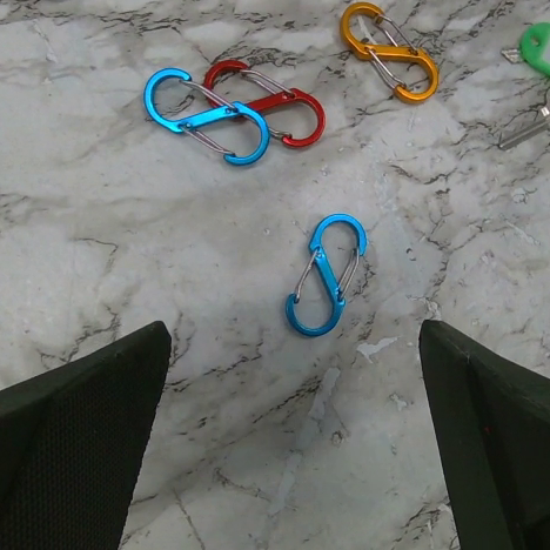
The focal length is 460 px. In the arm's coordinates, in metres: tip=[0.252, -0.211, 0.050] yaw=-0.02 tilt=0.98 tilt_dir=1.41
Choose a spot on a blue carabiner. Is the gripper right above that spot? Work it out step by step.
Blue carabiner: pixel (334, 288)
Going straight down, the gripper lands at: (280, 328)
Offset right in the image ~ 0.021 m
Offset up in the image ~ 0.016 m
Image right, in the arm's axes = (cos(yaw), sin(yaw)) = (cos(-0.02), sin(-0.02)) = (1.000, -0.020)
Image up, in the arm's axes = (-sin(yaw), cos(yaw)) = (0.020, 1.000)
Move = offset right * image right + offset up * image up = 0.021 * (1.000, -0.020) + 0.016 * (0.020, 1.000) = (0.021, 0.016) m
New position = tip + move = (0.252, -0.211) + (0.021, 0.016) = (0.273, -0.195) m
Distance to move = sqrt(0.021**2 + 0.016**2) = 0.026 m
Lined up (within 0.02 m)? 0.026 >= 0.02, so no
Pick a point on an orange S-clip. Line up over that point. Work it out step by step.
Orange S-clip: pixel (376, 53)
Going straight down, the gripper lands at: (280, 328)
Offset right in the image ~ 0.040 m
Offset up in the image ~ 0.116 m
Image right, in the arm's axes = (cos(yaw), sin(yaw)) = (cos(-0.02), sin(-0.02)) = (1.000, -0.020)
Image up, in the arm's axes = (-sin(yaw), cos(yaw)) = (0.020, 1.000)
Move = offset right * image right + offset up * image up = 0.040 * (1.000, -0.020) + 0.116 * (0.020, 1.000) = (0.042, 0.115) m
New position = tip + move = (0.252, -0.211) + (0.042, 0.115) = (0.294, -0.096) m
Distance to move = sqrt(0.042**2 + 0.115**2) = 0.122 m
Already lined up (within 0.02 m)? 0.122 >= 0.02, so no
